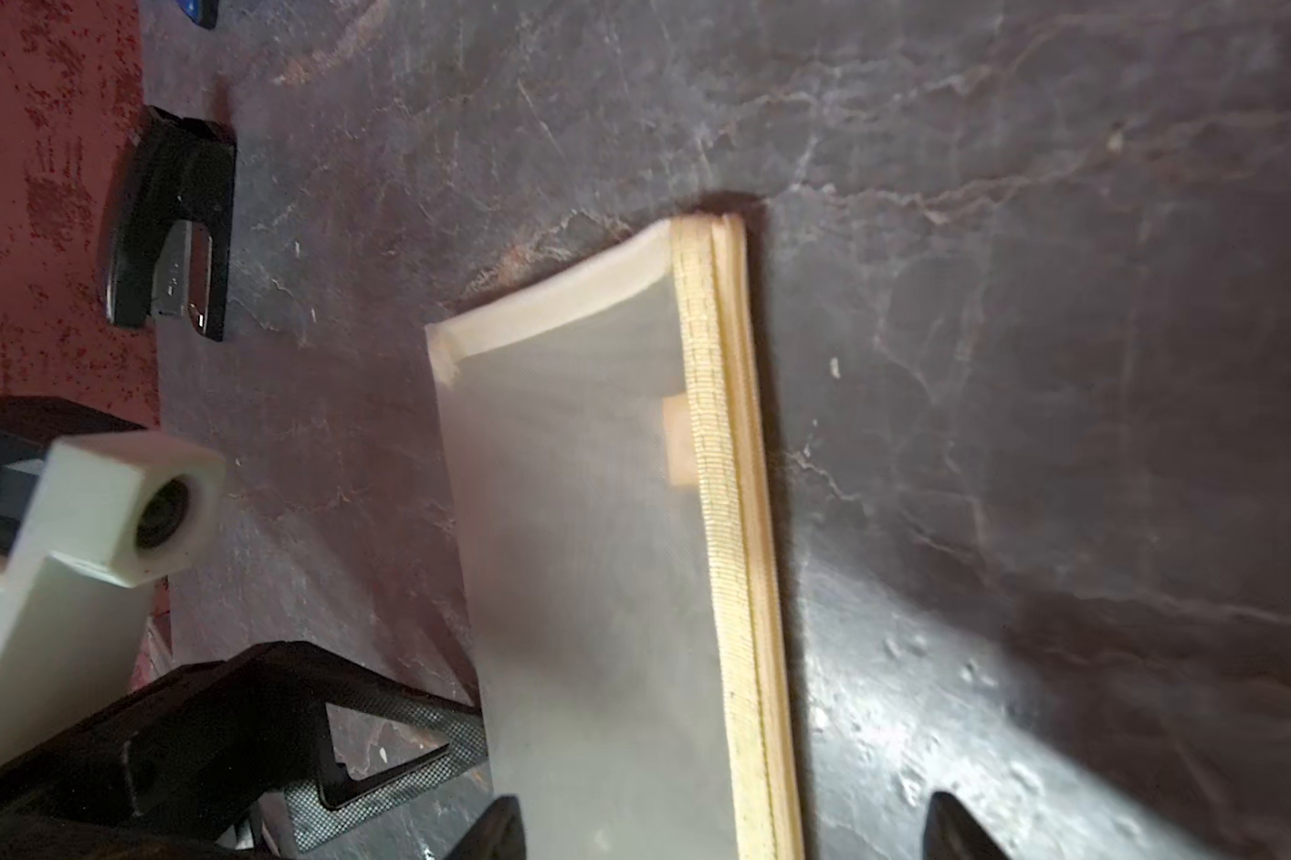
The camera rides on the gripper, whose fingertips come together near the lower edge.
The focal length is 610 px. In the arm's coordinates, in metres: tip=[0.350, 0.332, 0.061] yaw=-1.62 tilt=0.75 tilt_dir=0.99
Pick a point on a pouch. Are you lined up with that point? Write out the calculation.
Pouch: pixel (606, 571)
Going straight down, the gripper lands at: (847, 729)
Error right in the image: about -0.072 m
Error up in the image: about 0.021 m
Image right, in the arm's axes = (cos(yaw), sin(yaw)) = (cos(-1.62), sin(-1.62)) = (-0.049, -0.999)
Image up, in the arm's axes = (-sin(yaw), cos(yaw)) = (0.999, -0.049)
Move = error right * image right + error up * image up = -0.072 * (-0.049, -0.999) + 0.021 * (0.999, -0.049) = (0.025, 0.071) m
New position = tip + move = (0.350, 0.332) + (0.025, 0.071) = (0.375, 0.403) m
Length of the move = sqrt(0.025^2 + 0.071^2) = 0.075 m
Lined up (within 0.02 m)? 0.075 >= 0.02, so no
